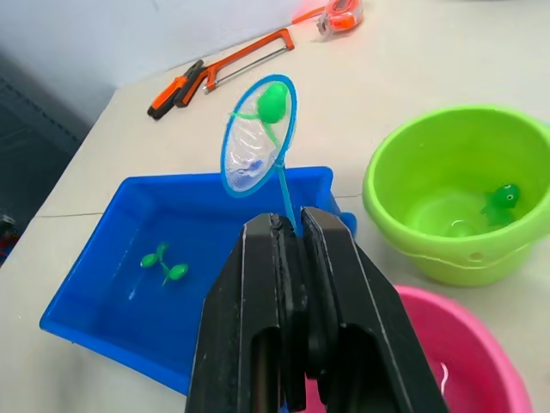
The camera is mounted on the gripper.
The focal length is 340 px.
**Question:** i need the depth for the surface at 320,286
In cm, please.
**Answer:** 6.4 centimeters

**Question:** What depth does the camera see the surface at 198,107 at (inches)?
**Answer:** 24.0 inches

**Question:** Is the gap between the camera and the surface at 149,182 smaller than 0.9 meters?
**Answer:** Yes

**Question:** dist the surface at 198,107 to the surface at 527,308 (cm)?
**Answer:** 55.5 centimeters

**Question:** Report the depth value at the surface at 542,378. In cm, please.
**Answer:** 20.0 centimeters

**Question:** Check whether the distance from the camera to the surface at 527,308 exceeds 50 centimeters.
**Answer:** No

